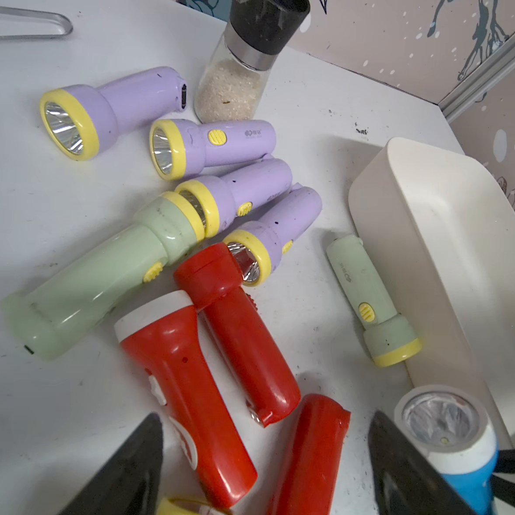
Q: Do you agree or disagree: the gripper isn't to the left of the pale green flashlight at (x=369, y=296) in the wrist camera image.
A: disagree
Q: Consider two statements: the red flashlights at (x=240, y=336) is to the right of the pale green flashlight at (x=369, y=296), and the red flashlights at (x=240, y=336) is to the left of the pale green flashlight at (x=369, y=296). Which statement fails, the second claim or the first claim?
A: the first claim
